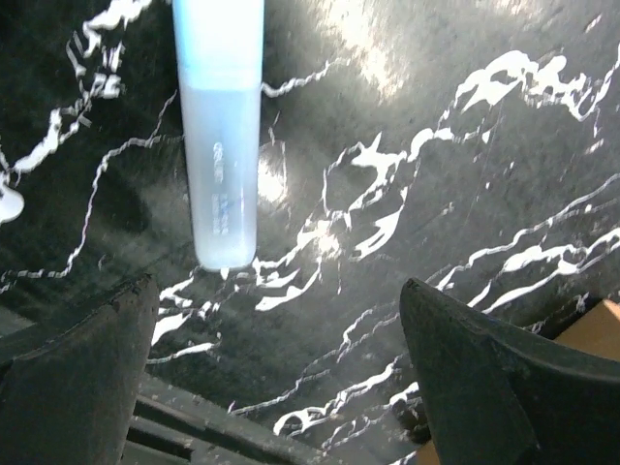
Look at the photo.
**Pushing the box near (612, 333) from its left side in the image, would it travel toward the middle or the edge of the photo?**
The edge.

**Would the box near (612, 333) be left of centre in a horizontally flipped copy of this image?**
Yes.

